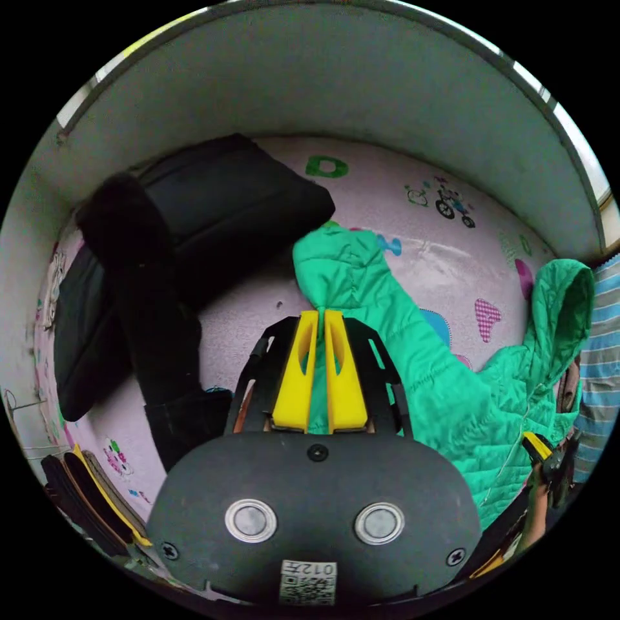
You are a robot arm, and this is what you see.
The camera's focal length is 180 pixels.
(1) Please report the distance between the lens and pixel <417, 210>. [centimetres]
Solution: 27.8
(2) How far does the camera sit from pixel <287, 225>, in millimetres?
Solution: 189
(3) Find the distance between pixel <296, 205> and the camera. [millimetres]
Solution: 181
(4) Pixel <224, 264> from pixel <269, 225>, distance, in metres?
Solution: 0.068
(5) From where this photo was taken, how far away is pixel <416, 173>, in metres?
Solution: 0.303
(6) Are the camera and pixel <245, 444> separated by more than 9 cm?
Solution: No.
